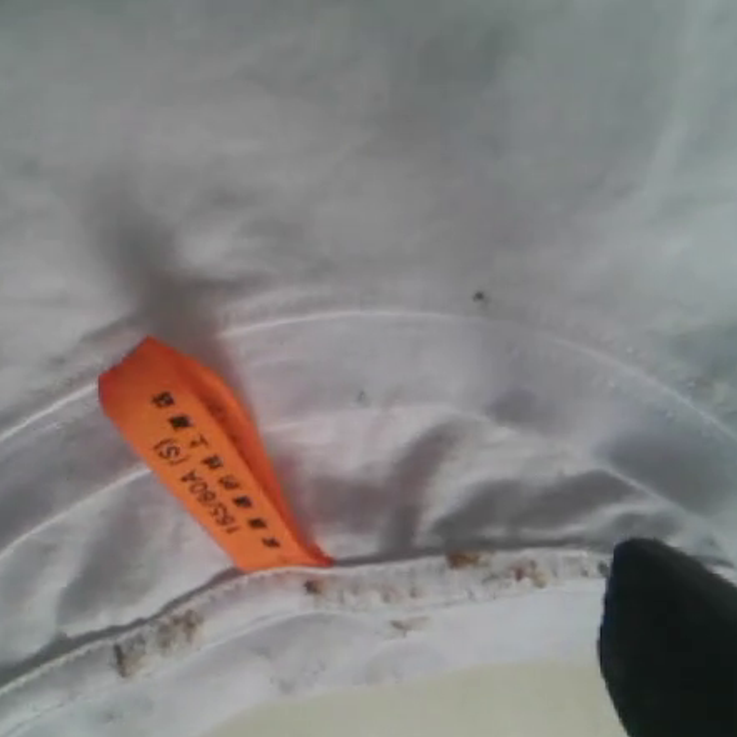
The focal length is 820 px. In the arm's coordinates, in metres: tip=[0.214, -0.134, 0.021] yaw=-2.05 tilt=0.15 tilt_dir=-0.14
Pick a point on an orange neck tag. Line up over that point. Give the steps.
Orange neck tag: pixel (205, 452)
Where the gripper would land: (277, 537)
Offset right in the image ≈ -0.012 m
Offset up in the image ≈ 0.016 m
Image right, in the arm's axes = (cos(yaw), sin(yaw)) = (cos(-2.05), sin(-2.05)) = (-0.461, -0.887)
Image up, in the arm's axes = (-sin(yaw), cos(yaw)) = (0.887, -0.461)
Move = offset right × image right + offset up × image up = -0.012 × (-0.461, -0.887) + 0.016 × (0.887, -0.461) = (0.020, 0.003) m
Target = tip + move = (0.214, -0.134) + (0.020, 0.003) = (0.234, -0.131) m
Length of the move = √(0.020² + 0.003²) = 0.02022 m
Lined up before the move (within 0.02 m)? 0.02022 ≥ 0.02, so no
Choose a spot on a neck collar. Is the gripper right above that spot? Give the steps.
Neck collar: pixel (412, 586)
Where the gripper would land: (277, 537)
Offset right in the image ≈ 0.023 m
Offset up in the image ≈ -0.010 m
Image right, in the arm's axes = (cos(yaw), sin(yaw)) = (cos(-2.05), sin(-2.05)) = (-0.461, -0.887)
Image up, in the arm's axes = (-sin(yaw), cos(yaw)) = (0.887, -0.461)
Move = offset right × image right + offset up × image up = 0.023 × (-0.461, -0.887) + (-0.010) × (0.887, -0.461) = (-0.019, -0.016) m
Target = tip + move = (0.214, -0.134) + (-0.019, -0.016) = (0.195, -0.150) m
Length of the move = √((-0.019)² + (-0.016)²) = 0.025 m
Lined up (within 0.02 m)? 0.025 ≥ 0.02, so no
